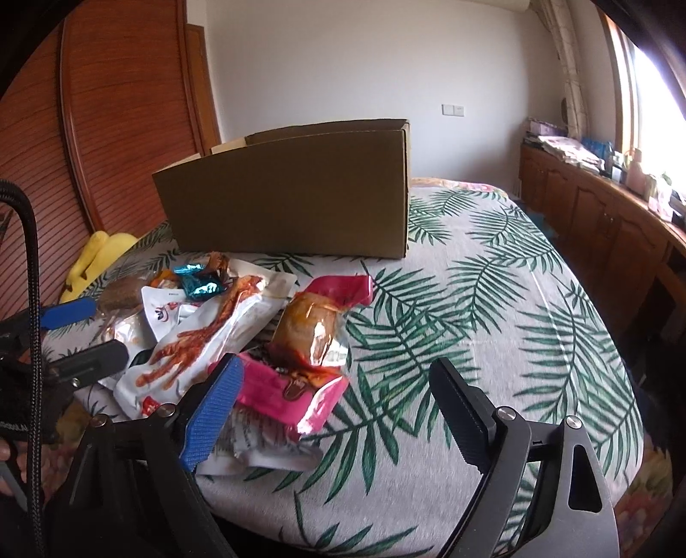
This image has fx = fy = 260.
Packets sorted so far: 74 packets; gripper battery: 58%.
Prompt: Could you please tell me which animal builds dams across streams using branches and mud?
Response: Beavers build dams across streams using branches and mud.

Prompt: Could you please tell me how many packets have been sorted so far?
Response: 74 packets

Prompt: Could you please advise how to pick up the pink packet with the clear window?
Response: Gently, without crushing the contents

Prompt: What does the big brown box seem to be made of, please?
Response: Cardboard

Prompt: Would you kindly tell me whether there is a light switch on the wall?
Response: Yes, there is a light switch on the wall.

Prompt: Is the camera closer to the pink packet at (292,395) than to the spot at (493,301)? Reply YES or NO.
Response: YES

